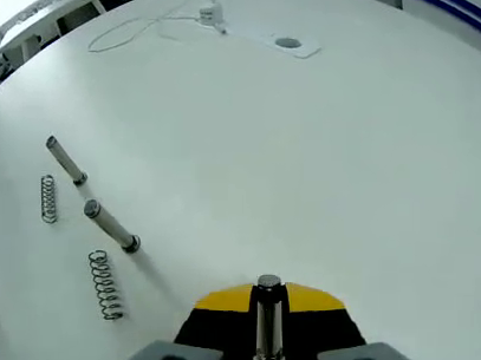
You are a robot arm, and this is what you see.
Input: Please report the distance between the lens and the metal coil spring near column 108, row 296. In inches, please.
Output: 5.3 in
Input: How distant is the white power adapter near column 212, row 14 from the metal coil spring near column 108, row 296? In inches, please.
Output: 17.3 in
